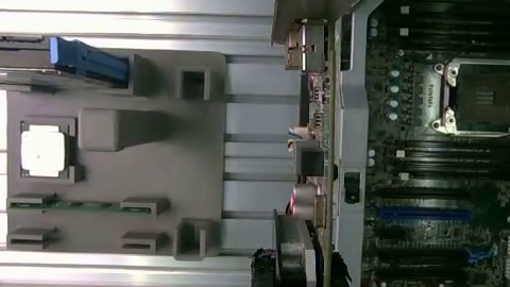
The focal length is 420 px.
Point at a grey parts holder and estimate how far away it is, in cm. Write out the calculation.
Pixel: (176, 163)
Edges: (10, 155), (223, 155)
Span in the image = 223 - 10 = 213 px
Real span ≈ 21.5 cm
Depth = focal length × real span / span in the image = 420 × 21.5 / 213 = 42.4 cm
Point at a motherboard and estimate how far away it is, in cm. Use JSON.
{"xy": [493, 197], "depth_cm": 41.4}
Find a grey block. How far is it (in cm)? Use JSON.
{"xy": [198, 235], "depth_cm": 41.3}
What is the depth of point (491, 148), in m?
0.410
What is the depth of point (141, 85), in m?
0.399
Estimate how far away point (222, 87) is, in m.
0.419
